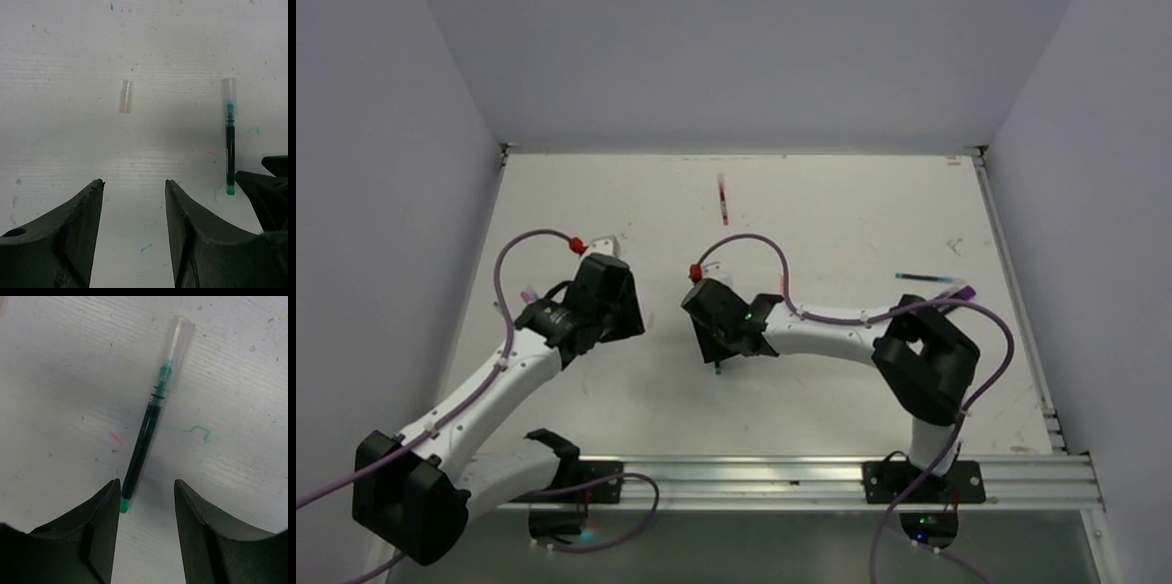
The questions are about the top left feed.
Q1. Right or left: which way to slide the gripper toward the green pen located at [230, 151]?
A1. right

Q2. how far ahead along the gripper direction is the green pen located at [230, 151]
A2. 0.10 m

